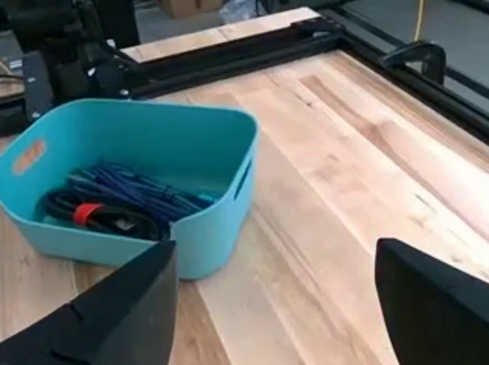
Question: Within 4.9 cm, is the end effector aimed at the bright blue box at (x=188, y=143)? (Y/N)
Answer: N.

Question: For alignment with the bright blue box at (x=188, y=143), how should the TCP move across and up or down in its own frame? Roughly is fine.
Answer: Left by 6 cm; down by 8 cm.

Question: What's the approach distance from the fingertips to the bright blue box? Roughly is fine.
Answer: 34 cm.

